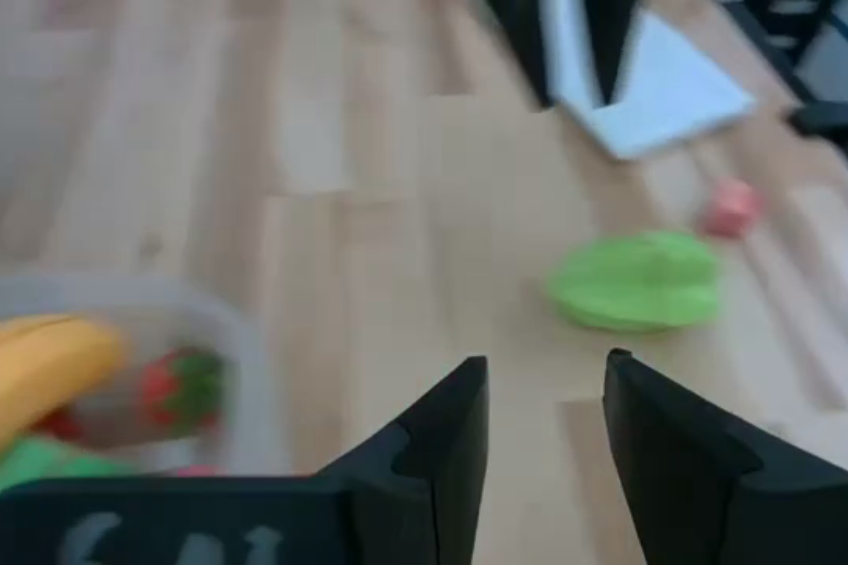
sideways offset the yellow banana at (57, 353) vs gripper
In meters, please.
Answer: left 0.157
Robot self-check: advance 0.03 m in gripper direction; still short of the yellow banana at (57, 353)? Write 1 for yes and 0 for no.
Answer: 1
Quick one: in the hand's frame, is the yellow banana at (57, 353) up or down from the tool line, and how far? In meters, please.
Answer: down 0.023
